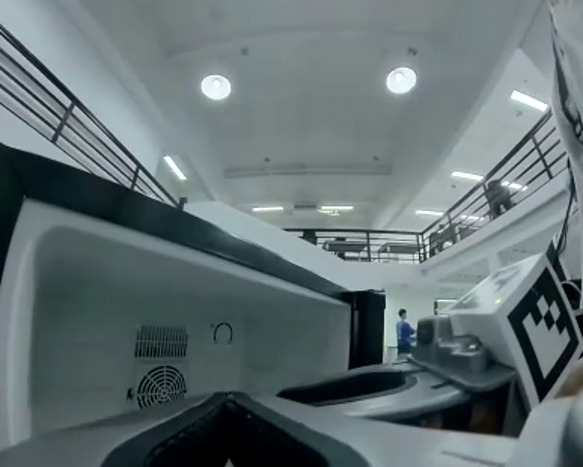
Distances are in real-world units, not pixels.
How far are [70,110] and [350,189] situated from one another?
23.486 feet

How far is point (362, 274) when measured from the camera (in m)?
4.27

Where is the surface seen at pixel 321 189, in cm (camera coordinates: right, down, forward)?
(98.7, -143.9, 764.7)

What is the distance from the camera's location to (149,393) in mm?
218

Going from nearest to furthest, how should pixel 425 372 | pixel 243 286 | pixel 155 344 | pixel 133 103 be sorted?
1. pixel 425 372
2. pixel 243 286
3. pixel 155 344
4. pixel 133 103

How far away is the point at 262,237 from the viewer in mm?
4565

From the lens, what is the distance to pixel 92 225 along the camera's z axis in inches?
3.04

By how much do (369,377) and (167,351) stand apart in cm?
28.3

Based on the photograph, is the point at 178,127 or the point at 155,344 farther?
the point at 178,127

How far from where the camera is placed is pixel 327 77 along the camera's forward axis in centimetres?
437.9

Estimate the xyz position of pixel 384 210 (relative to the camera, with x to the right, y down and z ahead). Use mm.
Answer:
(3269, -862, 8191)

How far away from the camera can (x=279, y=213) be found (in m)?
8.68

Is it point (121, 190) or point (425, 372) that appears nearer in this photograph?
point (121, 190)

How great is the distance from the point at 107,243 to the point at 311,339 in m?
0.34

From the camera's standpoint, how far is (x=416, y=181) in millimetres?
6865

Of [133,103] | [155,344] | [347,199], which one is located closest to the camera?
[155,344]

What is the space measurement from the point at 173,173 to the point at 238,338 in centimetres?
645.4

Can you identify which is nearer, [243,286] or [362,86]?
[243,286]

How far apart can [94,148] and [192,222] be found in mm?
3662

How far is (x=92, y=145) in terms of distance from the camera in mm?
2364

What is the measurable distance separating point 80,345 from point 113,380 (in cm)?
6.7

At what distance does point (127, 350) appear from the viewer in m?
0.22

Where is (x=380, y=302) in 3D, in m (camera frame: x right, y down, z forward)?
(0.142, 0.101, 0.348)
